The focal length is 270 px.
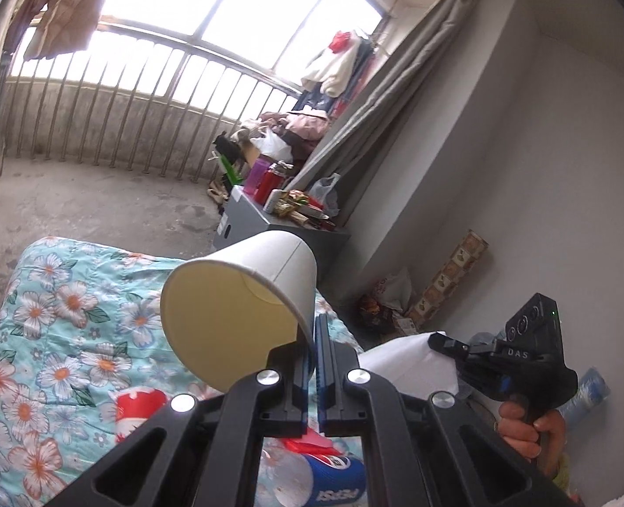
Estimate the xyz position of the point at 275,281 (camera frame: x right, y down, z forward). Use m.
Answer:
(-0.014, 0.011, 0.103)

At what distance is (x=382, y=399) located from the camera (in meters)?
0.069

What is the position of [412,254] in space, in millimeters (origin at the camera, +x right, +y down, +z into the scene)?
(668, 2, 1716)

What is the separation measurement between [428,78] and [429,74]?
23mm

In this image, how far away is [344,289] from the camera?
1.546m

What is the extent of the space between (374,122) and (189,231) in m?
1.194

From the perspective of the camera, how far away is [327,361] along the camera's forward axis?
92 millimetres

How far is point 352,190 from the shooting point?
5.111 ft

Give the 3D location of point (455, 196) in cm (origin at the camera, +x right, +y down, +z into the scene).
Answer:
(95.4, -38.1, 158.8)

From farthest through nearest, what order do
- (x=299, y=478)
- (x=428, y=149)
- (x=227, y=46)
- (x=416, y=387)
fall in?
(x=227, y=46)
(x=428, y=149)
(x=416, y=387)
(x=299, y=478)

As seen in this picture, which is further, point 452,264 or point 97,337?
point 452,264

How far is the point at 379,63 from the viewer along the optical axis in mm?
1503

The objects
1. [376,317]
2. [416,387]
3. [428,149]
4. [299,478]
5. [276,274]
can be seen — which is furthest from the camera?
[376,317]

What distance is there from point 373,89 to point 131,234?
4.776ft

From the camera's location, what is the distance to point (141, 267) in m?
0.361

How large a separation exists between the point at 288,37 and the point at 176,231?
1841mm

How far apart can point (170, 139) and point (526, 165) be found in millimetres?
2535

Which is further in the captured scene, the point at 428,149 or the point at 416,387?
the point at 428,149

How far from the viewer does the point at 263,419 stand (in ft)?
0.222

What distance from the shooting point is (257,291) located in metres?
0.169

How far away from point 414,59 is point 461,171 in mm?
738

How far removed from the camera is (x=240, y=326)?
14.9 centimetres

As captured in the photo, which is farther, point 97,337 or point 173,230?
point 173,230
